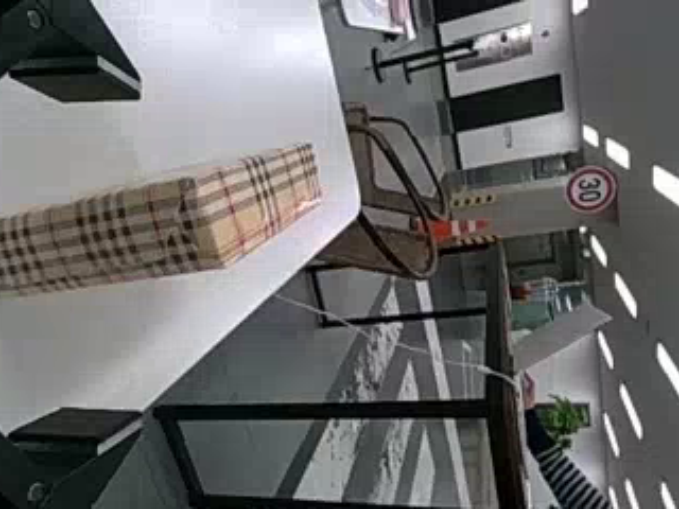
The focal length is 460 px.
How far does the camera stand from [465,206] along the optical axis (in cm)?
818.7

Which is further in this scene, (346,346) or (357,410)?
(346,346)

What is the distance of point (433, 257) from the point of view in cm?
152.3

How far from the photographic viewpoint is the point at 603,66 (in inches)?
273.87

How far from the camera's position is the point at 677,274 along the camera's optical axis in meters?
5.105

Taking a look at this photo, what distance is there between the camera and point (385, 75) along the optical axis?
508.4 centimetres

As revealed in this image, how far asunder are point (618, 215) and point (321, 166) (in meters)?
8.241

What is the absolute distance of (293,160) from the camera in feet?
0.685

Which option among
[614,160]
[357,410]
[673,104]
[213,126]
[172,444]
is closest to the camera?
[213,126]

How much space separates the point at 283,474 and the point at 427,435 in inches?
100.54

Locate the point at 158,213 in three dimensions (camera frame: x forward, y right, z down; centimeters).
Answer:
(14.8, -5.7, -1.3)

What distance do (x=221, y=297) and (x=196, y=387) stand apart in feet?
4.685

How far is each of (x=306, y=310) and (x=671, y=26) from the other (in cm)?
459.4

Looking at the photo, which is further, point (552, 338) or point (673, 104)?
point (673, 104)

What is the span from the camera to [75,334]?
0.784 feet

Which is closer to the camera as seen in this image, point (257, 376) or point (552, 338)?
point (552, 338)

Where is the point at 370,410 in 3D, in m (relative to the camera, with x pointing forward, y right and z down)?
(1.081, 0.073, 0.367)

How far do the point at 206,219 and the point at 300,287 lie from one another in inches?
89.17

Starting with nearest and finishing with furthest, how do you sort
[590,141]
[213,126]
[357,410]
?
[213,126] < [357,410] < [590,141]

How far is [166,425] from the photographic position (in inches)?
56.21

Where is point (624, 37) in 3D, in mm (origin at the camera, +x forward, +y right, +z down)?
(5755, 3695, -2819)

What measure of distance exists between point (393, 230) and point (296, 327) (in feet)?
3.100

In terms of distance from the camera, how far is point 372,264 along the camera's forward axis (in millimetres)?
1365
